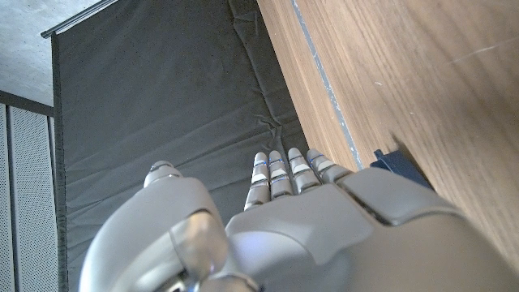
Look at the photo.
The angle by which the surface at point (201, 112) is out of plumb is 1 degree.
